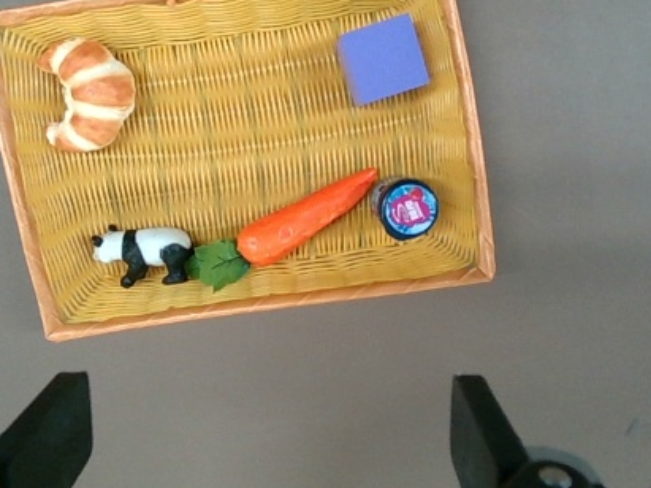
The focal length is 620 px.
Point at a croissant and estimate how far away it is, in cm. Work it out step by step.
Location: (98, 84)
Edges: (82, 39), (95, 149)
Span in pixels = sqrt((95 - 82)^2 + (149 - 39)^2) = 111 px
True span ≈ 9.5 cm
Distance = focal length * true span / span in pixels = 620 * 9.5 / 111 = 53.1 cm
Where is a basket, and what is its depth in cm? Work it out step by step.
Location: (246, 121)
Edges: (9, 179), (476, 111)
Span in pixels = sqrt((476 - 9)^2 + (179 - 111)^2) = 472 px
True span ≈ 39.6 cm
Distance = focal length * true span / span in pixels = 620 * 39.6 / 472 = 52.0 cm
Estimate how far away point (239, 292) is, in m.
0.543
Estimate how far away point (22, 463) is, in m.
0.117
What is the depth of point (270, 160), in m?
0.575
